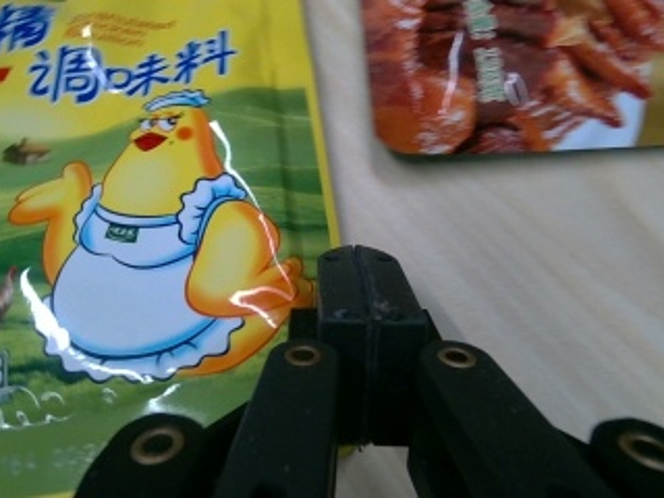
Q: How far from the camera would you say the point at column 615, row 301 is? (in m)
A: 0.117 m.
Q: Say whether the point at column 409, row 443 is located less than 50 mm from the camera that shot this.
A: No.
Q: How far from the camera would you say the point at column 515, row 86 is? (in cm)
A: 13.6 cm.
